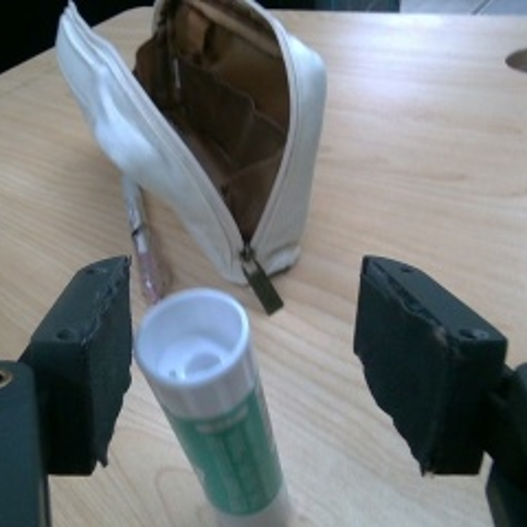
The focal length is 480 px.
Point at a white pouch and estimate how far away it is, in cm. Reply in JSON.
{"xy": [205, 121], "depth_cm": 33.1}
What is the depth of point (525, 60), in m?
0.35
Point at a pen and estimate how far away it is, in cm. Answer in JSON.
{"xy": [152, 271], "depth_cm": 25.2}
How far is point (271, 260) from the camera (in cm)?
23.2
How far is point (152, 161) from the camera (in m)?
0.19
